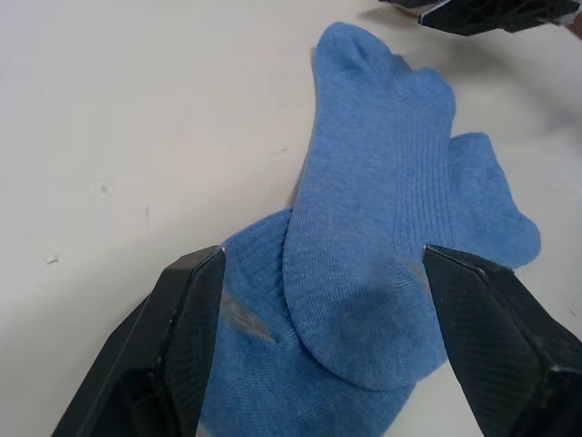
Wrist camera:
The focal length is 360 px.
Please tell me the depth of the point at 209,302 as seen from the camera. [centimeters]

It's about 8 cm away.

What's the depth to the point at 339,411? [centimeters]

The point at 339,411 sits about 11 cm away.

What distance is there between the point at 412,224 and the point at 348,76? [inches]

The distance is about 4 in.

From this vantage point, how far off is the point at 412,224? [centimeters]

Maybe 13 cm.

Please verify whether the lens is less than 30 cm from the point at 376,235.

Yes.

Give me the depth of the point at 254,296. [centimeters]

11 cm from the camera.

